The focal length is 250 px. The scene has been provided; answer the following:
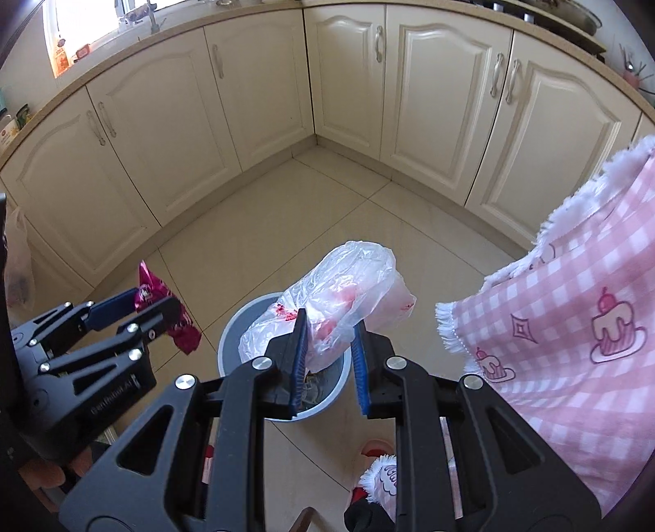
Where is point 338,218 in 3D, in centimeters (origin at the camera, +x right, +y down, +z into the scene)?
(3.4, -12.8, 95.0)

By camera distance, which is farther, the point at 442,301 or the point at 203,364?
the point at 442,301

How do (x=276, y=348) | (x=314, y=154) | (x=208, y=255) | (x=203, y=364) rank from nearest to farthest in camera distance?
(x=276, y=348), (x=203, y=364), (x=208, y=255), (x=314, y=154)

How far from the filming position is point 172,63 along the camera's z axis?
52.4cm

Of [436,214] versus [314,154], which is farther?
[314,154]

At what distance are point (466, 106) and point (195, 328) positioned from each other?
828 mm

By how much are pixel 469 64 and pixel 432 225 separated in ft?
1.98

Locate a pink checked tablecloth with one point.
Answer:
[573,311]

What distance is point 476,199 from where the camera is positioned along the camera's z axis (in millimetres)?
776

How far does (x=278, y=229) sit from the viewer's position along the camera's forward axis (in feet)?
3.06

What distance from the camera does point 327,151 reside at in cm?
124.3

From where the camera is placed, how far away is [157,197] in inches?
31.12

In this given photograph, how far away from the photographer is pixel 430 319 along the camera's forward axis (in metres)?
0.69

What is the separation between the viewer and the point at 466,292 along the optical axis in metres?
0.73

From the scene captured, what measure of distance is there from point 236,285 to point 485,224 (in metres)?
0.92

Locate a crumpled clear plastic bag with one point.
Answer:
[340,294]

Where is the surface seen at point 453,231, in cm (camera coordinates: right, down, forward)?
(47.4, -8.1, 88.4)

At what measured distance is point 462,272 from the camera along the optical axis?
2.539 feet

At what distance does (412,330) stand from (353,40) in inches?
39.55
